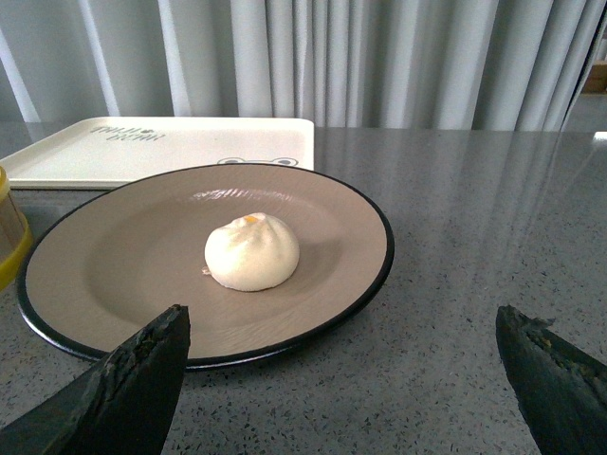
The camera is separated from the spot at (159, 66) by 650 mm.
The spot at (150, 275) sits 270 mm from the camera.
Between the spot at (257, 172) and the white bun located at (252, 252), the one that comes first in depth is the white bun located at (252, 252).
